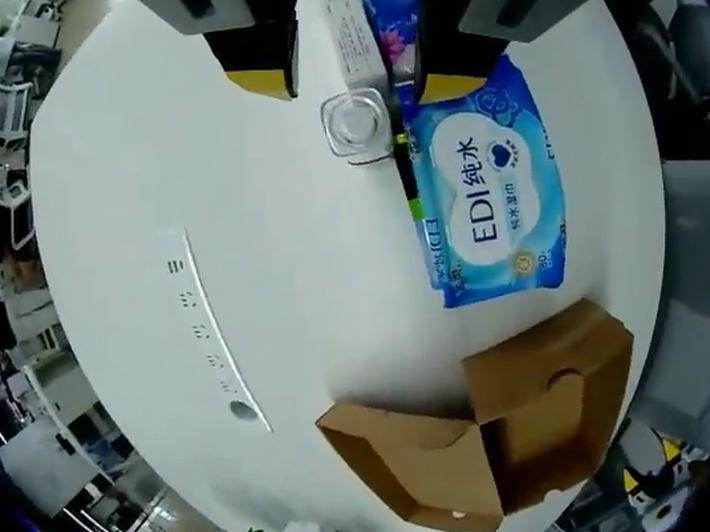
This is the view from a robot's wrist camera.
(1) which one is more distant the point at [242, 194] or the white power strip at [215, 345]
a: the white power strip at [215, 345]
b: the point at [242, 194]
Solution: a
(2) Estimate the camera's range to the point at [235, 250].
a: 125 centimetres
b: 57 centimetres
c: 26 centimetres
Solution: c
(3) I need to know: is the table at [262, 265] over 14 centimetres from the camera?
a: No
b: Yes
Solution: b
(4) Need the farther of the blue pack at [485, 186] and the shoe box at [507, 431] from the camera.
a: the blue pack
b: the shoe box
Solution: b
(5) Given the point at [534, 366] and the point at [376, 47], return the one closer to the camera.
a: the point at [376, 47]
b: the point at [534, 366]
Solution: a
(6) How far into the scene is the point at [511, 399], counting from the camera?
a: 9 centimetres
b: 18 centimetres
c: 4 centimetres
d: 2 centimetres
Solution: b
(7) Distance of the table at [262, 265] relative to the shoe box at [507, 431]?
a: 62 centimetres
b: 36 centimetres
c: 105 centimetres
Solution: b
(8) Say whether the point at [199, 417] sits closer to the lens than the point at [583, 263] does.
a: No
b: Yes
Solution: a
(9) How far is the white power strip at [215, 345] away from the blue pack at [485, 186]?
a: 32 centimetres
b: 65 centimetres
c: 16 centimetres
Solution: a
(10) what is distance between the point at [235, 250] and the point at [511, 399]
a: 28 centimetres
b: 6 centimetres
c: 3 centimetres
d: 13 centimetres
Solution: a
